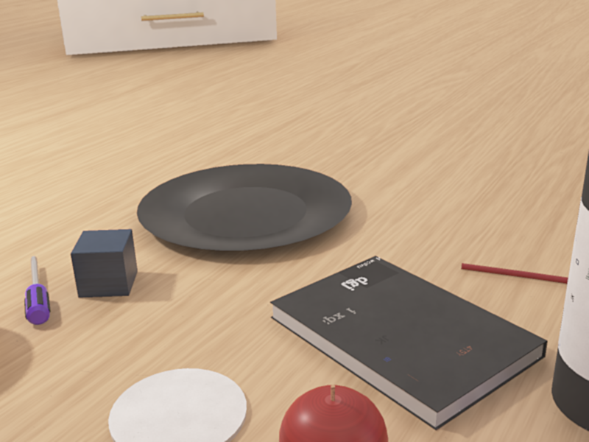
* **larger camera distance the block at (104, 263) or the plate at (244, 207):** The plate.
* **depth offset the spot at pixel (208, 48) relative to the spot at pixel (226, 200):** 85.2 cm.
* **estimated depth of the screwdriver at (36, 298):** 63.3 cm.
